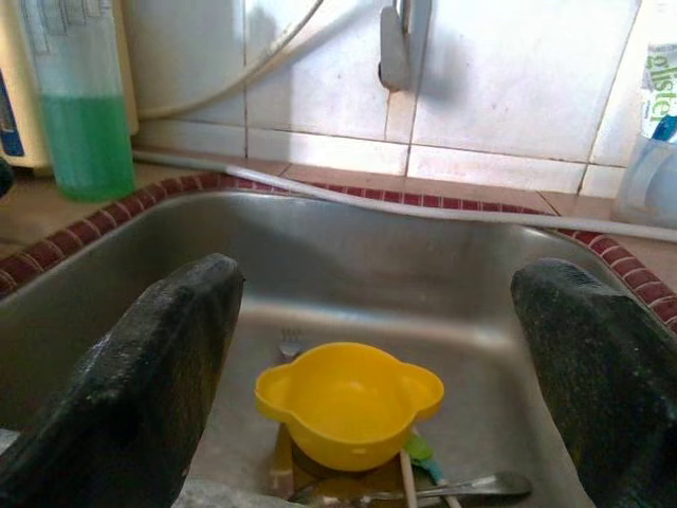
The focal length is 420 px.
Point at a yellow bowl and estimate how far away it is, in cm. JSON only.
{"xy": [349, 401], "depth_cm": 35.1}
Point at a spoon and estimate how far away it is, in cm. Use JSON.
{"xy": [340, 491], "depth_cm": 30.2}
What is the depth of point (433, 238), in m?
0.42
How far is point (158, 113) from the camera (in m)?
0.50
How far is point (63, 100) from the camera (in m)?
0.32
